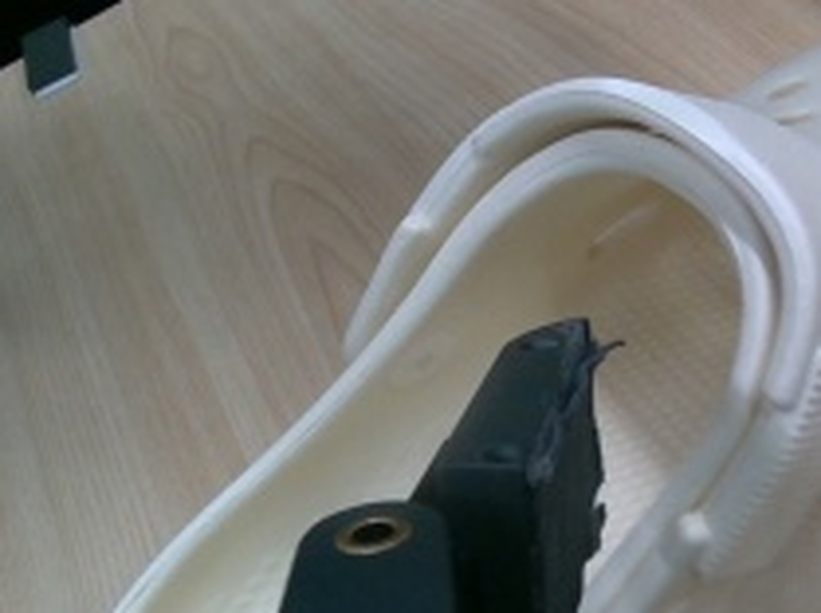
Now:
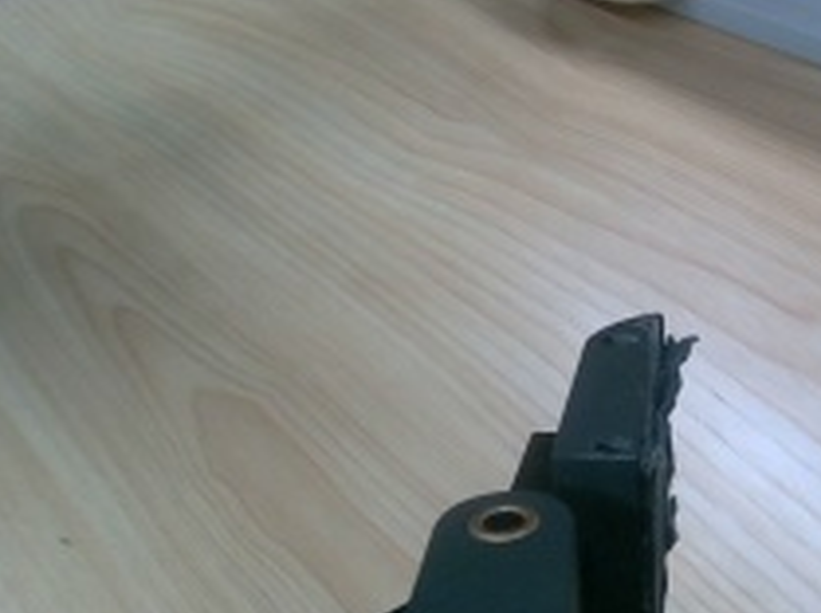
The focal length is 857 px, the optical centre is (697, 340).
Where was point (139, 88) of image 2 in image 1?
[414, 53]
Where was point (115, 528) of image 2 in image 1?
out of view
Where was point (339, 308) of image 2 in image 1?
[653, 405]
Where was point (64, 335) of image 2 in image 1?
[310, 358]
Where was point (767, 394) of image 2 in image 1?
out of view
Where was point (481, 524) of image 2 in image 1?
on the gripper
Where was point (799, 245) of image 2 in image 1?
out of view
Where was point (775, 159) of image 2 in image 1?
out of view
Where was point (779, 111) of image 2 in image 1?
out of view
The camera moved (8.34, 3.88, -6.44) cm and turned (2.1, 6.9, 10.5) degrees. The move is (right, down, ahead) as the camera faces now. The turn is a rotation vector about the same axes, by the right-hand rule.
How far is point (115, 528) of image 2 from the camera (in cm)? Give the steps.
Match in image 1: out of view, so can't triangulate
Depth ≈ 24.9 cm
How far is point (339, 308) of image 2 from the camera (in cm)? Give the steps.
Match in image 1: (653, 405)
Lens distortion: small
With the camera's turn undone = (653, 405) rotated by (-2.1, -6.9, -10.5) degrees = (564, 454)
Parallax in x = 564 - 339 = 225 px
Pixels from centre = 564 - 697 = -133 px
Depth = (focal length × move right - pixels from centre × move ahead) / parallax = (857 × 8.34 - (-133) × (-6.44)) / 225 = (7147.38 - 856.52) / 225 = 6290.86 / 225 = 28.0 cm
